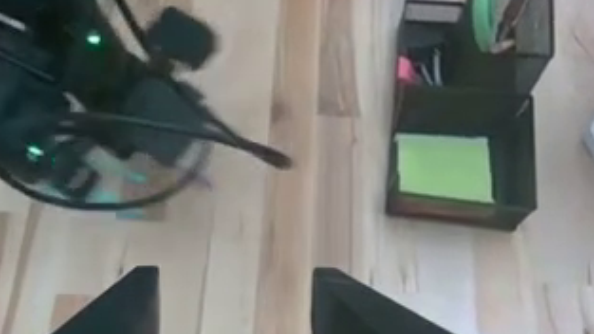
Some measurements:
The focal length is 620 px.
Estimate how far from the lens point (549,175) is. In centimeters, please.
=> 57.6 cm
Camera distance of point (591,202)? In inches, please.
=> 22.3 in
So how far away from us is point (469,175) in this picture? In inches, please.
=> 22.3 in
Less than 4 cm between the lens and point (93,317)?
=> nope
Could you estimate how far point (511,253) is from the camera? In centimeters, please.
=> 54.6 cm
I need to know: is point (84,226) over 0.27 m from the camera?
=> yep
